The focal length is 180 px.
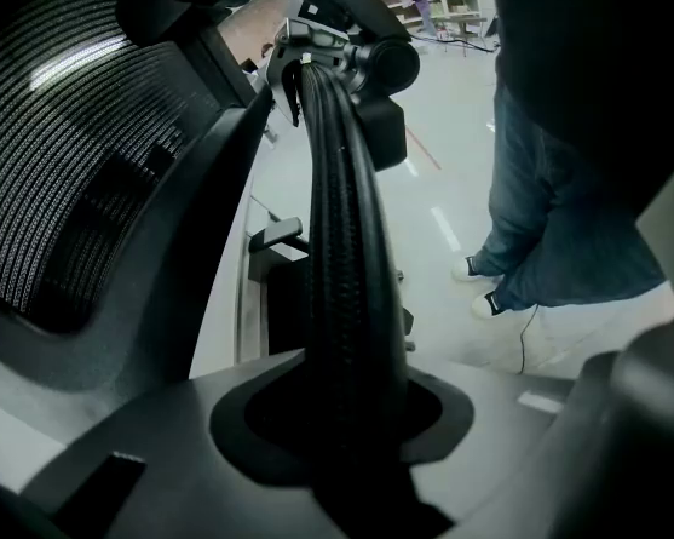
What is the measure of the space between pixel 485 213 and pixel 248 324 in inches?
61.82

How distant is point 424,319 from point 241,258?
3.141ft

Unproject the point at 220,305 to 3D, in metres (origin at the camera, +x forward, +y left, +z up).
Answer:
(0.575, 0.407, -0.132)

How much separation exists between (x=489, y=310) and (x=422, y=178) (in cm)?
104.1

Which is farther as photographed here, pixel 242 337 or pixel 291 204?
pixel 291 204

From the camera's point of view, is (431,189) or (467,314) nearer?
(467,314)

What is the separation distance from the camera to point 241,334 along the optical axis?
0.552 m

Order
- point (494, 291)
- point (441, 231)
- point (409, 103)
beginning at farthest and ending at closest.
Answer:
point (409, 103) → point (441, 231) → point (494, 291)

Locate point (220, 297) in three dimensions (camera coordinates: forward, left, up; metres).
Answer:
(0.591, 0.417, -0.104)

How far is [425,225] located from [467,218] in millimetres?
282

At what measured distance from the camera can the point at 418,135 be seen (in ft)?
4.656

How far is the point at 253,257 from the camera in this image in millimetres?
880

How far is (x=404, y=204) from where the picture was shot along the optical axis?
1.251 meters

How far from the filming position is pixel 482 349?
0.743 metres

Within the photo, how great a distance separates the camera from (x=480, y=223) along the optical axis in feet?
3.130

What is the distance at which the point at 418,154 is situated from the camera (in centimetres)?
134.5

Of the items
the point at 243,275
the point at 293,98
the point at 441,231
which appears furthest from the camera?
the point at 441,231

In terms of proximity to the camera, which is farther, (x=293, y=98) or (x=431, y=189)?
(x=431, y=189)

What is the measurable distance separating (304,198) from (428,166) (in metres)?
1.184

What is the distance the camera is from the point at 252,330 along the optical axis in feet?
3.023

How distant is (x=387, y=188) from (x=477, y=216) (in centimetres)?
70.4

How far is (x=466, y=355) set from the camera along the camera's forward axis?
0.768 m

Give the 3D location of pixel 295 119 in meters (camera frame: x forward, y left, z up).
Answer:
(0.218, 0.061, 0.222)
